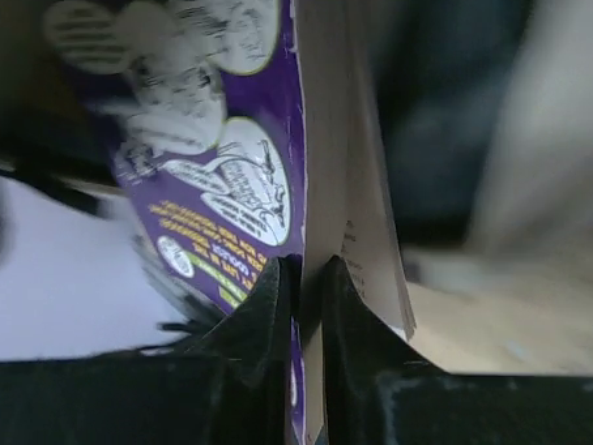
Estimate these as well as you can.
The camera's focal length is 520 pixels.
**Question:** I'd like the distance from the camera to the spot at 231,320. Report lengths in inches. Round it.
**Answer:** about 4 inches

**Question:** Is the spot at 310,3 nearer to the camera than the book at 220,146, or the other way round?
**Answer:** the spot at 310,3

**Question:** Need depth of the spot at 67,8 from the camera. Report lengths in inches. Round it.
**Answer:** about 6 inches

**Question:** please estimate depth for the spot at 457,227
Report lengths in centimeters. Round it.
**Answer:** about 17 centimeters

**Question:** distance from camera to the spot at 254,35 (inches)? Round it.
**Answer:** about 5 inches

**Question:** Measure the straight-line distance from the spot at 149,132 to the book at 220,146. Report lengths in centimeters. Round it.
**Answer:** about 4 centimeters

